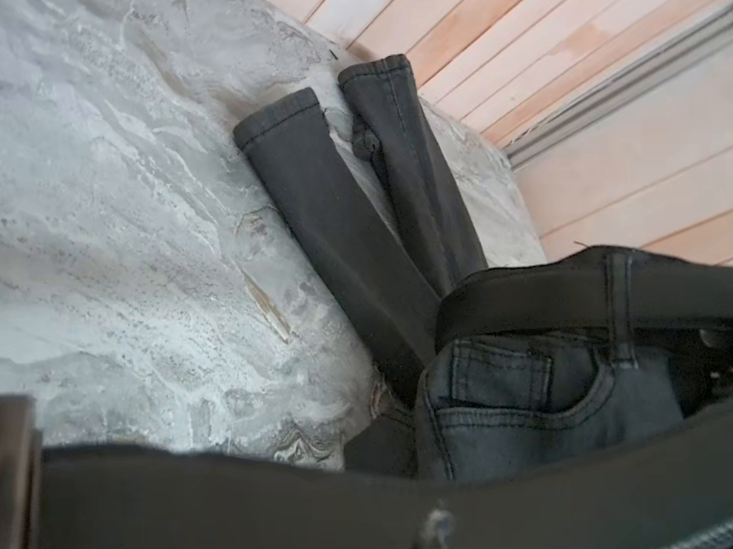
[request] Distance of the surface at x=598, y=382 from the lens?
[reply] The depth is 0.264 metres.
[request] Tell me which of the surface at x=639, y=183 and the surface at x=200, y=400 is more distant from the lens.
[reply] The surface at x=639, y=183 sits farther back.
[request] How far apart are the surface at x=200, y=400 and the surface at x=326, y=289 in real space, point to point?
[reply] Approximately 0.129 metres.
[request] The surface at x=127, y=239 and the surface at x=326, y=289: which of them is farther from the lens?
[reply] It would be the surface at x=326, y=289.
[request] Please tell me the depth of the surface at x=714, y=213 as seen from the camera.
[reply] Close to 0.695 metres.
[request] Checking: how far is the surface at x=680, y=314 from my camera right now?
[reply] I'd say 0.265 metres.
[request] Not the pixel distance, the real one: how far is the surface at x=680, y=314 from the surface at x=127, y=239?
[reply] About 0.282 metres apart.
